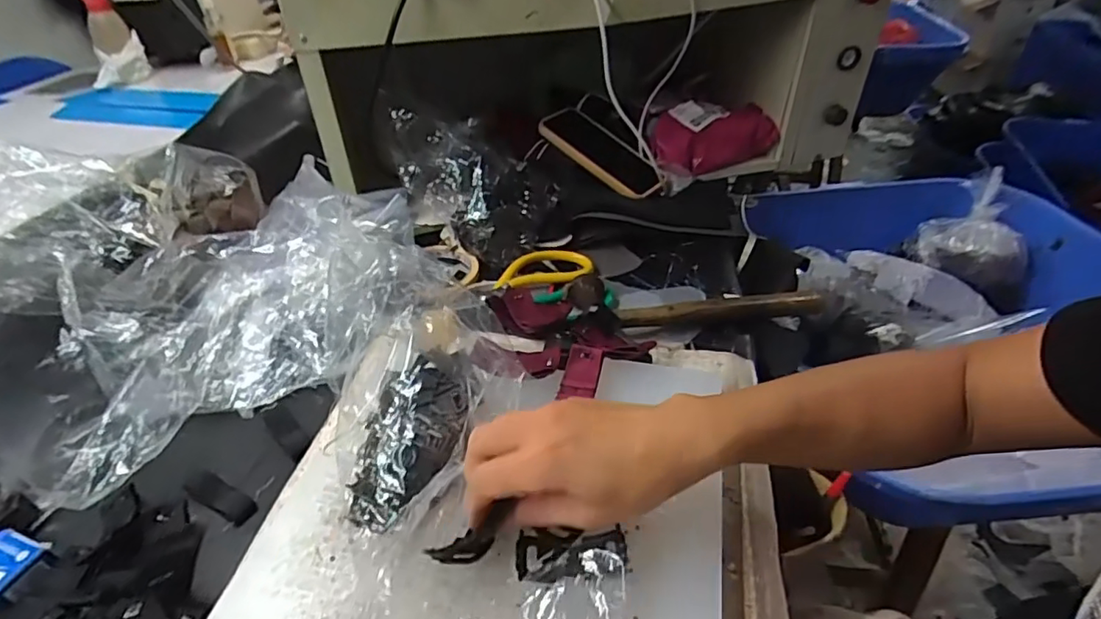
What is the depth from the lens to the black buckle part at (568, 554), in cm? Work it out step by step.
Edge pixels: (515, 557), (627, 553)
Real size across the line of sight ≈ 6.0 cm
Size in the image = √((627 - 515)² + (557 - 553)²) = 112 px
Focal length ≈ 580 px
Distance from the camera = focal length × real size / size in the image = 580 × 6.0 / 112 = 31.1 cm
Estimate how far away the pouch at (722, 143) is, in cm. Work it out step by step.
Edge pixels: (653, 154), (772, 119)
Real size across the line of sight ≈ 16.3 cm
Size in the image = √((772 - 653)² + (154 - 119)²) = 124 px
Distance from the camera = focal length × real size / size in the image = 580 × 16.3 / 124 = 76.2 cm
